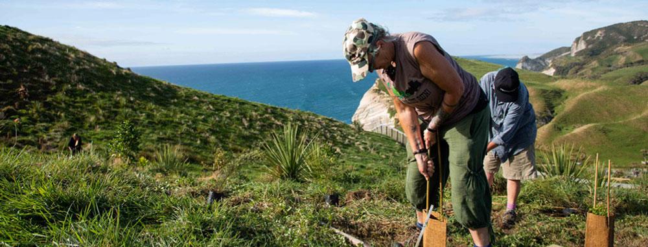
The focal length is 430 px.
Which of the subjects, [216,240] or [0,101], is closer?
[216,240]

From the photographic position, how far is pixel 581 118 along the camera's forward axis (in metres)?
77.6

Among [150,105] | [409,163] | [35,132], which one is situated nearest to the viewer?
[409,163]

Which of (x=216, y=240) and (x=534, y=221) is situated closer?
(x=216, y=240)

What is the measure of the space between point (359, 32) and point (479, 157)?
1212 millimetres

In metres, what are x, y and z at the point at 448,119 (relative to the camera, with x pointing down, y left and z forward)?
(-0.03, -0.88, 3.05)

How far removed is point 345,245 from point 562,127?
8123 centimetres

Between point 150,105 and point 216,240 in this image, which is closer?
point 216,240

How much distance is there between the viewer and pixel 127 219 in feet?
11.4

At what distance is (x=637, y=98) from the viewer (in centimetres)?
7850

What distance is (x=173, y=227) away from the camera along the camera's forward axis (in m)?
3.10

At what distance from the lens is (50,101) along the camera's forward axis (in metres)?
14.2

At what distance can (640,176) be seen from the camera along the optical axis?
24.0ft

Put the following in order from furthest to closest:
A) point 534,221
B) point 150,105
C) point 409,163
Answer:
1. point 150,105
2. point 534,221
3. point 409,163

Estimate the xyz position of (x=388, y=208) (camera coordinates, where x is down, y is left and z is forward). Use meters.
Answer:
(0.90, -0.68, 4.54)

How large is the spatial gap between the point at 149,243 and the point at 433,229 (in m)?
1.90

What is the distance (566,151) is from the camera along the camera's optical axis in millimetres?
7316

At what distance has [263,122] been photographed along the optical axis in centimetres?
1850

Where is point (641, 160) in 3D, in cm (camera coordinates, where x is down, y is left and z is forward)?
(426, -3632, 4922)

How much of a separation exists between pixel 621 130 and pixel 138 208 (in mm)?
75240

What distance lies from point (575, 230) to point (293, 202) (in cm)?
274

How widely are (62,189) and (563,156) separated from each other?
7211 millimetres

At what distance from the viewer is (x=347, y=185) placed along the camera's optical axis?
6000 mm
